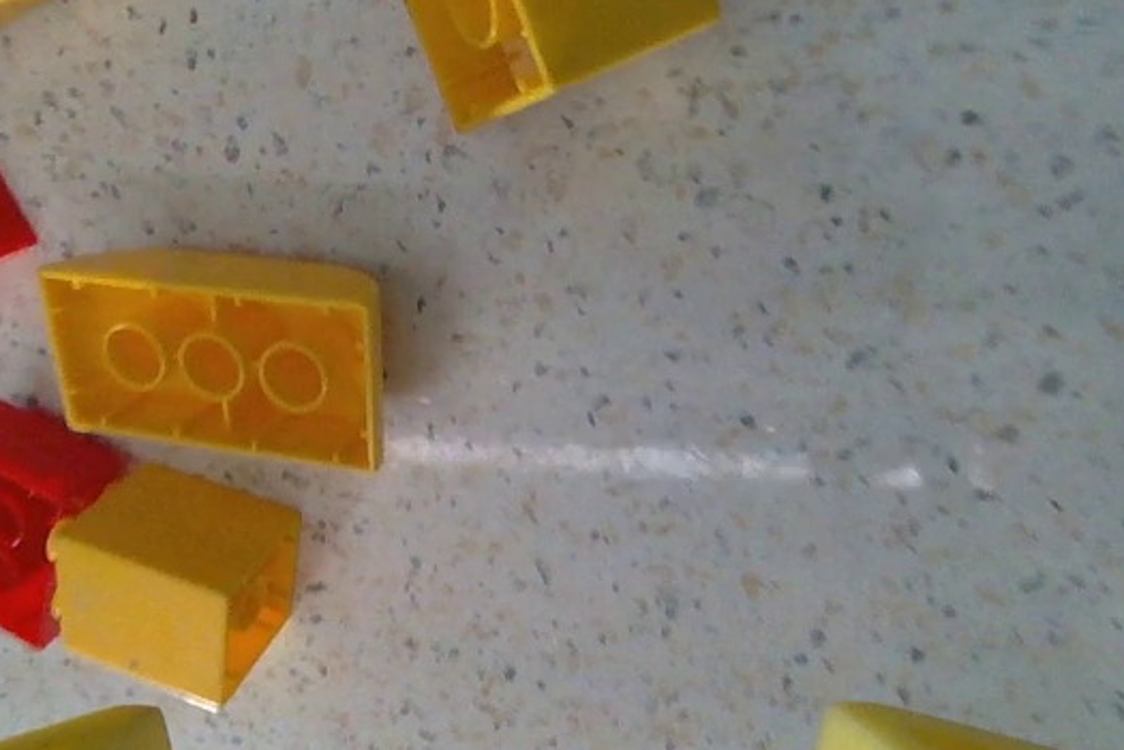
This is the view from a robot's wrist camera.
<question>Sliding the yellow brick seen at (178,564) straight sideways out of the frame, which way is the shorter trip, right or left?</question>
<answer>Left.</answer>
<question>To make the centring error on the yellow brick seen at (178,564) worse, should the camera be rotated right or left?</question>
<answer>Right.</answer>
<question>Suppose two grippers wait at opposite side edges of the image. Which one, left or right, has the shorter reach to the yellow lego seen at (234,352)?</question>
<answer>Left.</answer>
